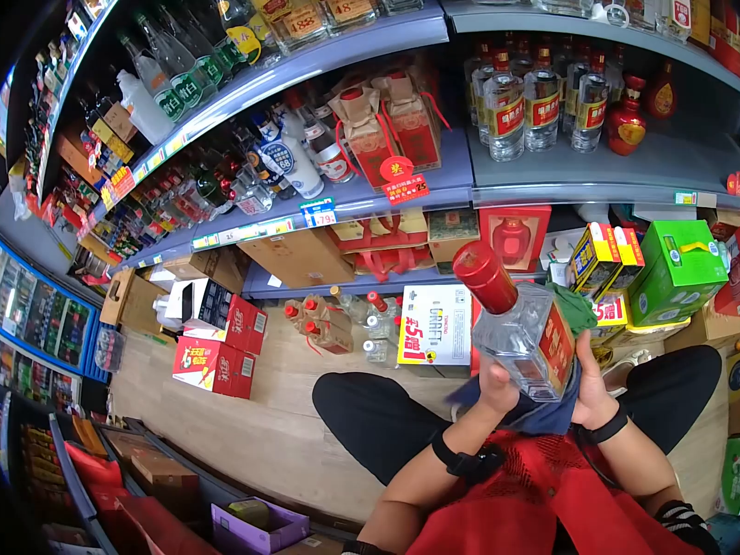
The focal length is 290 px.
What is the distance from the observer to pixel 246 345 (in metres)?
1.099

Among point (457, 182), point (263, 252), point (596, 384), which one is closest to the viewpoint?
point (596, 384)

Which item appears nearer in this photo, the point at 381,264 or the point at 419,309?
the point at 419,309

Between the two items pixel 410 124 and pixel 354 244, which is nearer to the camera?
pixel 410 124

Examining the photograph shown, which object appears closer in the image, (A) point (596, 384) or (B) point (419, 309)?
(A) point (596, 384)

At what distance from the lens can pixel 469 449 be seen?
0.297 m

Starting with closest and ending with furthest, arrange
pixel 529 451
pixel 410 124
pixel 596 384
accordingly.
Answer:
pixel 596 384 < pixel 529 451 < pixel 410 124

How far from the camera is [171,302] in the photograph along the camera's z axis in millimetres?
974

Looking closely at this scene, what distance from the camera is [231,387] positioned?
1.006 meters

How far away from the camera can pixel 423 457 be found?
32.1cm

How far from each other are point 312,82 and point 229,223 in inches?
18.61

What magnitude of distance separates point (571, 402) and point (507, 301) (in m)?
0.207

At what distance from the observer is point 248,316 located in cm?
111.7

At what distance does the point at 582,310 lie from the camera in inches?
20.16

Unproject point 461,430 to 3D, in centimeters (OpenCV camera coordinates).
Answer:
(11.0, 19.0, 30.5)

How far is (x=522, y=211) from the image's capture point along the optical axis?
1.743 ft

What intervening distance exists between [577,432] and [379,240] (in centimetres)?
66.9

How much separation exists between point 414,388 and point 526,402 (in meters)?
0.614

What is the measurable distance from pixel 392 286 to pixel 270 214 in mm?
412

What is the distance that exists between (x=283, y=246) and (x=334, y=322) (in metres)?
0.324

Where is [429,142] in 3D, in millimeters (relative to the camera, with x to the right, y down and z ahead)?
(114, -269, 517)

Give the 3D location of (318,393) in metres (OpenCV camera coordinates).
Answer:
(-0.118, 0.255, 0.591)

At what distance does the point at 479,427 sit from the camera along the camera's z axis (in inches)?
11.48
